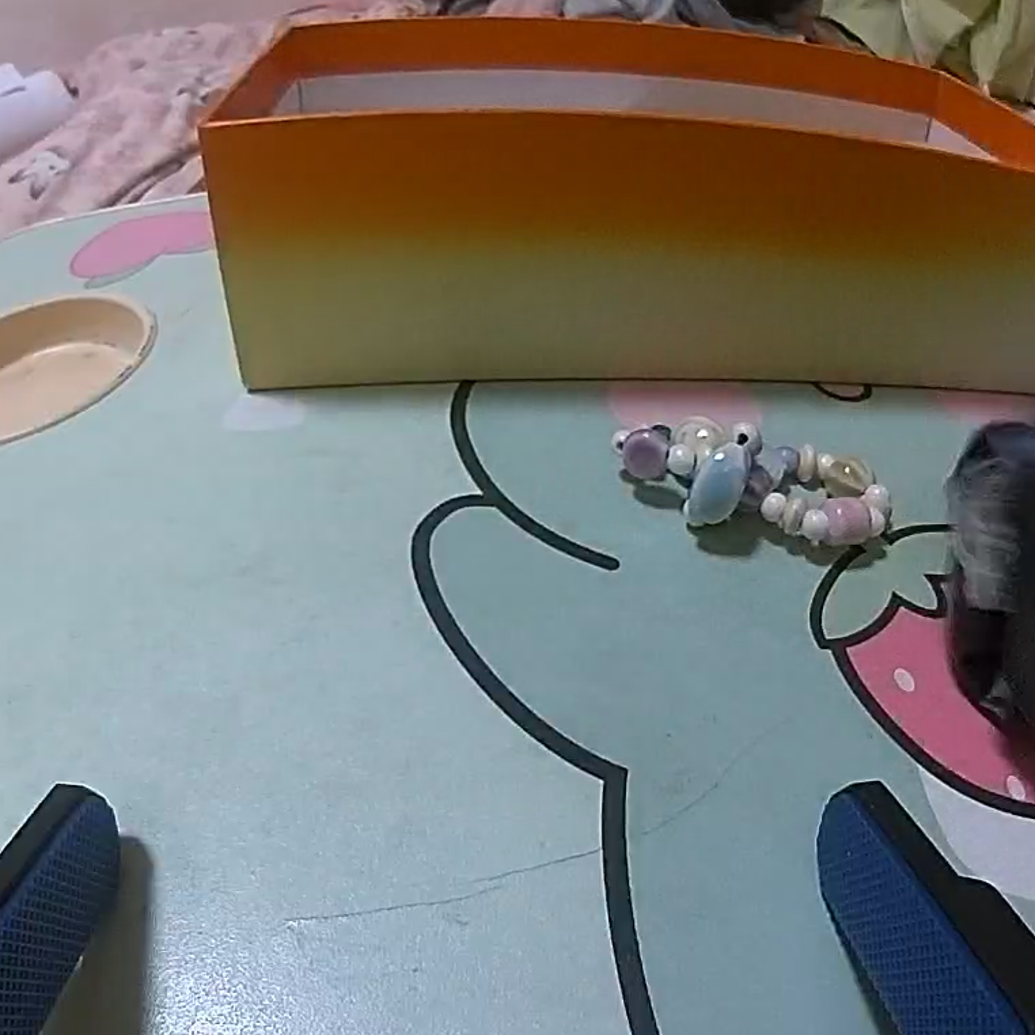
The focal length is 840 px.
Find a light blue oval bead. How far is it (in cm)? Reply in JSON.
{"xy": [713, 496], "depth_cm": 15.0}
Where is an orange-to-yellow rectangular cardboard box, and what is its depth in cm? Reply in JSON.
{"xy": [435, 203], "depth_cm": 16.4}
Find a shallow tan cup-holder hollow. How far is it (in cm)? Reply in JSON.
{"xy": [34, 367], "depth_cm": 22.6}
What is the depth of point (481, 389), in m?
0.193
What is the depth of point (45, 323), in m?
0.237
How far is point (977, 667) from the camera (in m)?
0.125
